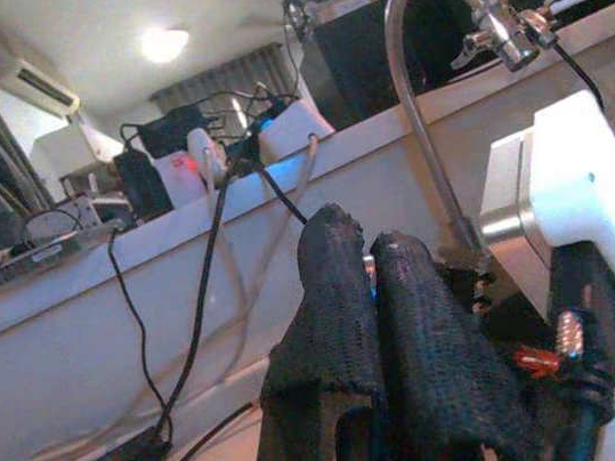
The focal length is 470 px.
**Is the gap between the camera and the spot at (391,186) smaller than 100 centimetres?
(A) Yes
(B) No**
A

